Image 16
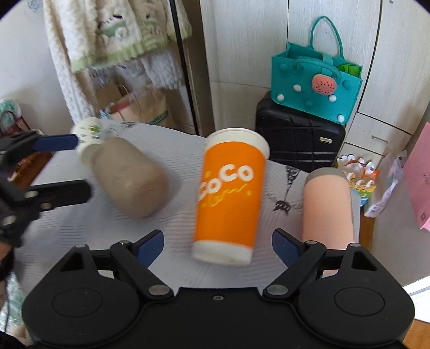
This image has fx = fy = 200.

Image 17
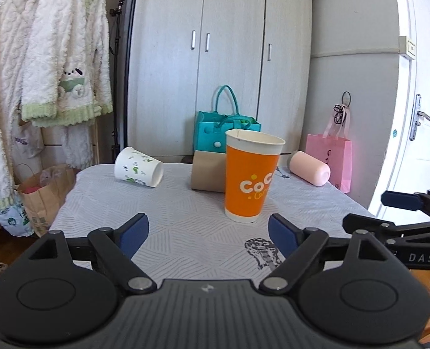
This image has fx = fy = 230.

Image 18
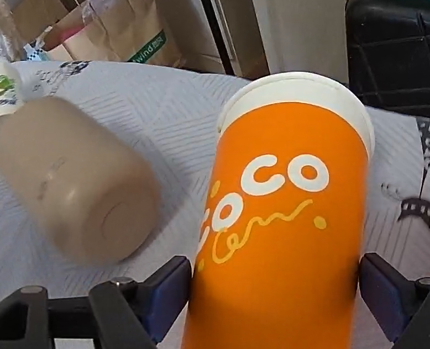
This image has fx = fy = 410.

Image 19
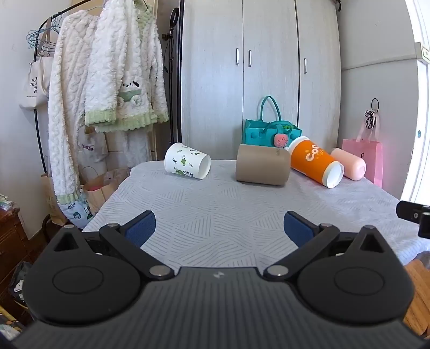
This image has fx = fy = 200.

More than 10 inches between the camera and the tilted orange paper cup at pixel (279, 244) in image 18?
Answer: nope
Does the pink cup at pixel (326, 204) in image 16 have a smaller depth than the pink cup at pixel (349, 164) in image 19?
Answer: yep
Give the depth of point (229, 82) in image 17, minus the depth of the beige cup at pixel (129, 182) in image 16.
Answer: 36 inches
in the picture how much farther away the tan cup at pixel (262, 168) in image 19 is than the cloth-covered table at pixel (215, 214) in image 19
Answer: approx. 3 inches
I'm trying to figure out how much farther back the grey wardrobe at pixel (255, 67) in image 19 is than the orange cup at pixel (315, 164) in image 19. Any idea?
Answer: approx. 25 inches
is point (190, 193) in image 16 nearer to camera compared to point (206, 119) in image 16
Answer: yep
